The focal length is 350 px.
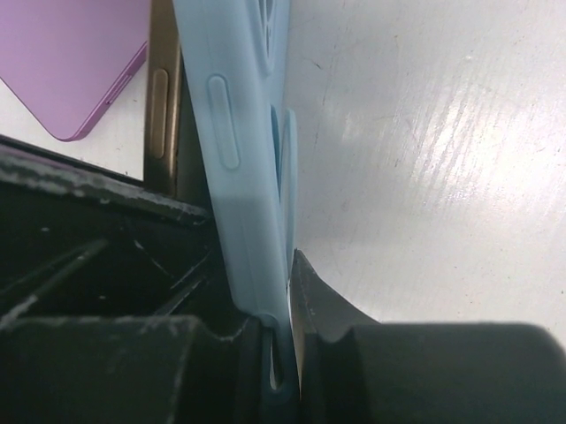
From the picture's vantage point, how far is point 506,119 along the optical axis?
12.0cm

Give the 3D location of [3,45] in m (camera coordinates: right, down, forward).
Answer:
(-0.127, -0.077, 0.155)

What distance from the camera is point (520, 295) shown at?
136 mm

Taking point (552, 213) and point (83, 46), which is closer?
point (552, 213)

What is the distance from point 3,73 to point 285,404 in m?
0.188

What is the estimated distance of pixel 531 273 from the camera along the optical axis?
133mm

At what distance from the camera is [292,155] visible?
13.6 cm

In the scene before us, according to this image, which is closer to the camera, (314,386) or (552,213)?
(314,386)

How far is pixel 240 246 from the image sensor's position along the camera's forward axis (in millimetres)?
82

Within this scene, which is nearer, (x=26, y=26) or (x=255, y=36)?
(x=255, y=36)

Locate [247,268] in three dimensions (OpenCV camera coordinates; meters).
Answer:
(-0.009, 0.013, 0.083)

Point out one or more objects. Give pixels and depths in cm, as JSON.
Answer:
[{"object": "blue case", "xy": [231, 132], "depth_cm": 7.4}]

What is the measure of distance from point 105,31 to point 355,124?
0.361 ft

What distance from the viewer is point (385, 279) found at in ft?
0.484

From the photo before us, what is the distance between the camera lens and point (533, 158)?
0.121 m

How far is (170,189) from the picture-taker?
96mm

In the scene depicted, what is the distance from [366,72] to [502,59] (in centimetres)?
4.5

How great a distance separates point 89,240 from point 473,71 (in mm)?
128
